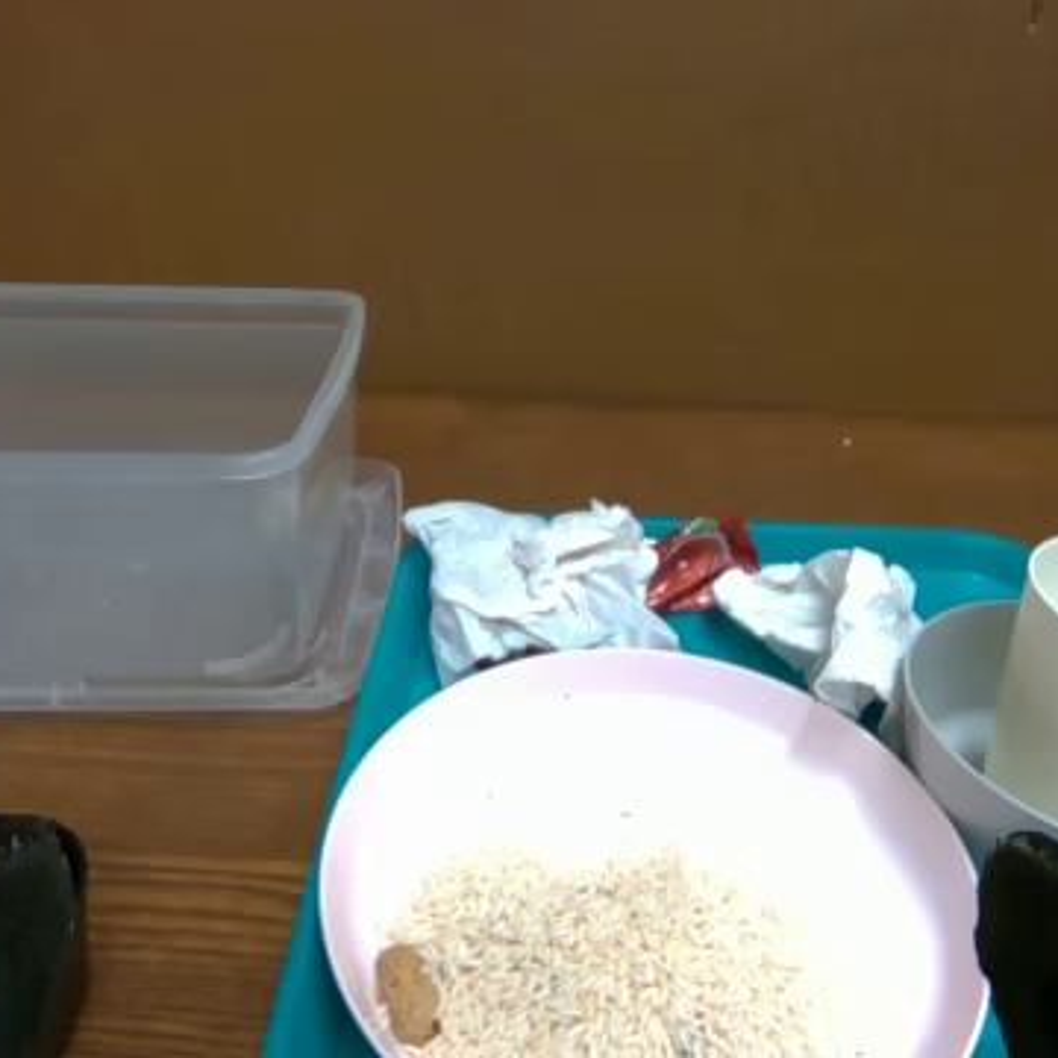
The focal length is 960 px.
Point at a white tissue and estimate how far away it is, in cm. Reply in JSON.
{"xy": [536, 586], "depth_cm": 37.3}
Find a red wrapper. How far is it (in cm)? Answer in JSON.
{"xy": [706, 548], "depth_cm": 41.1}
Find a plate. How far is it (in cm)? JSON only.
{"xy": [580, 753], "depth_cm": 31.8}
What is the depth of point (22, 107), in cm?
54.5
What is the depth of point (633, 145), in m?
0.534
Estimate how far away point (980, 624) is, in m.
0.327
